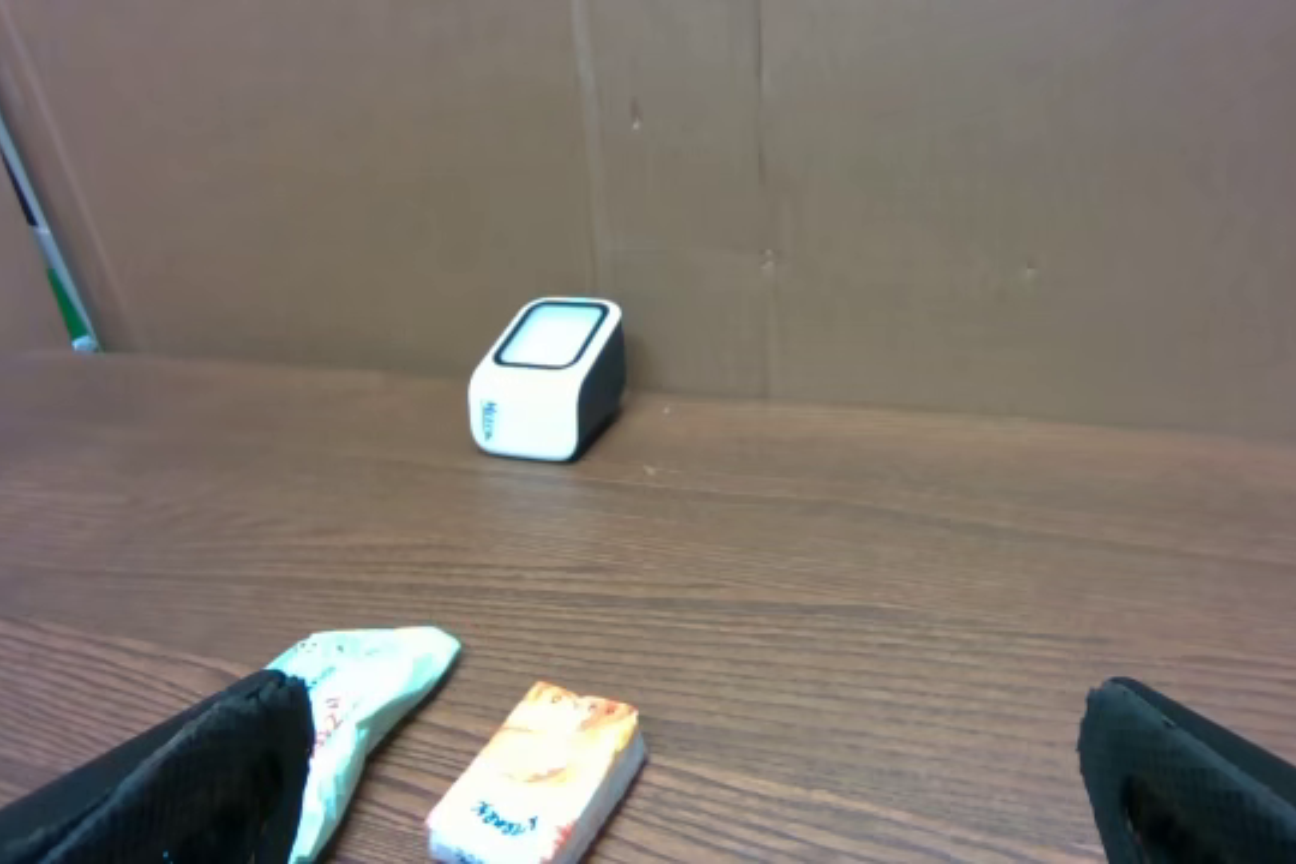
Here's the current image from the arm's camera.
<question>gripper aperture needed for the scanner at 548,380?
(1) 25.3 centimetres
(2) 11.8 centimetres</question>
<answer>2</answer>
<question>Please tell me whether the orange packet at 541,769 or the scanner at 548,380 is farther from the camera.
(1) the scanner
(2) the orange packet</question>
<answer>1</answer>
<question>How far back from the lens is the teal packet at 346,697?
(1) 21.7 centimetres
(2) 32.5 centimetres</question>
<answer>2</answer>
